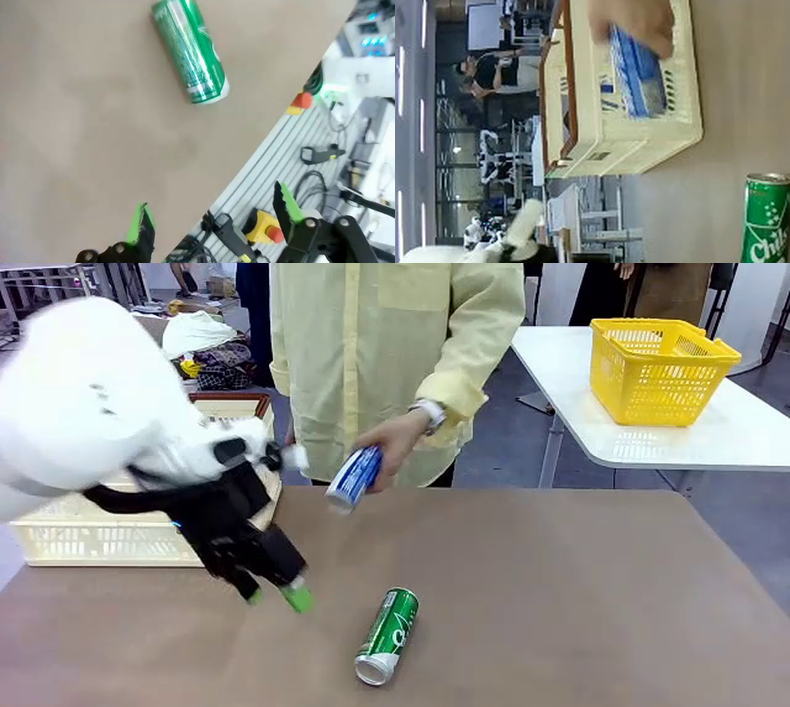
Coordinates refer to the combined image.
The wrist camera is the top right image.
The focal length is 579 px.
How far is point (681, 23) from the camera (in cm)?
88.4
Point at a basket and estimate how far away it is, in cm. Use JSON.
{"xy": [636, 134], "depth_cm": 85.3}
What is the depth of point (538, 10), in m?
5.25
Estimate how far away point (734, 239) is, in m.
0.79
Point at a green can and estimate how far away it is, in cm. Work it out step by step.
Pixel: (768, 236)
Edges: (742, 233), (789, 236)
Apparent size = sqrt((789 - 742)^2 + (236 - 233)^2) = 47 px
Physical size: about 5.3 cm
Distance from the camera = focal length * physical size / apparent size = 579 * 5.3 / 47 = 65.3 cm
